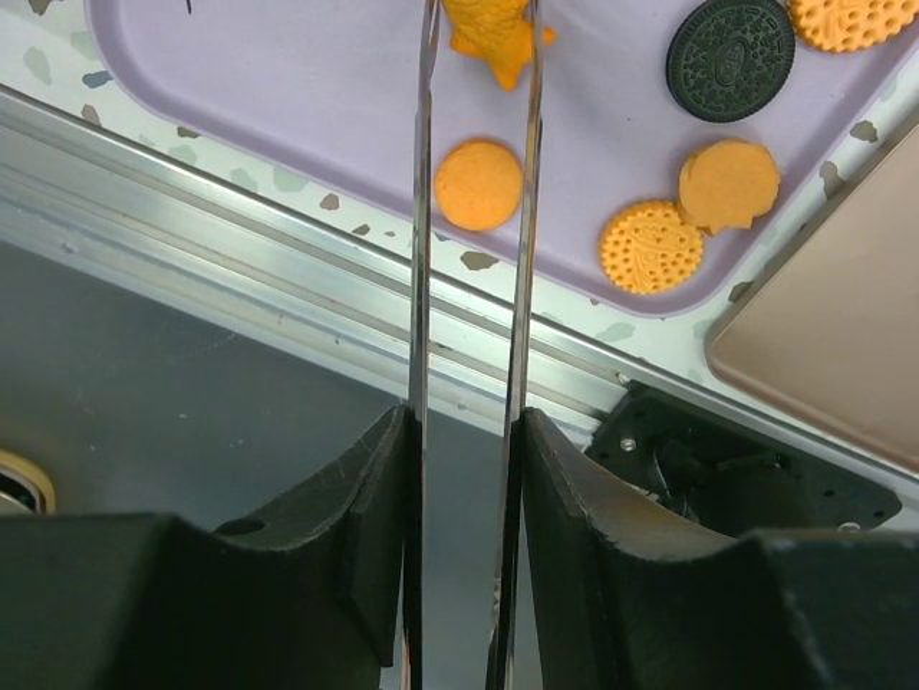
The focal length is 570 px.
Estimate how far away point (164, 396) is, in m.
0.374
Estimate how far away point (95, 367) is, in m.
0.366
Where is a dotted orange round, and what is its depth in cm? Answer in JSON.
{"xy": [652, 250], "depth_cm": 26.8}
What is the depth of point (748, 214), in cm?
24.7
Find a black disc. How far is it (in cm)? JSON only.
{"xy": [733, 49], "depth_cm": 21.3}
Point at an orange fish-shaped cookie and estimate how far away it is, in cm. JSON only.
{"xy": [493, 32], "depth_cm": 21.8}
